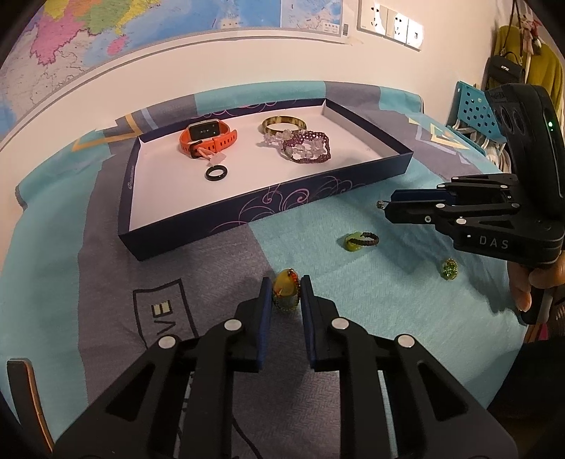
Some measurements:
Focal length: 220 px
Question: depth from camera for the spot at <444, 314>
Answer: ~122 mm

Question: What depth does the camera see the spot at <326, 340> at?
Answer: ~72 mm

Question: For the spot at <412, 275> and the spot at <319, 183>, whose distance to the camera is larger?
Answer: the spot at <319, 183>

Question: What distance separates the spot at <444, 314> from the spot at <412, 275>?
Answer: ~42 mm

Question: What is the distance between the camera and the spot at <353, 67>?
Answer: ~371 mm

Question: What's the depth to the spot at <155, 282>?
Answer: ~132 mm

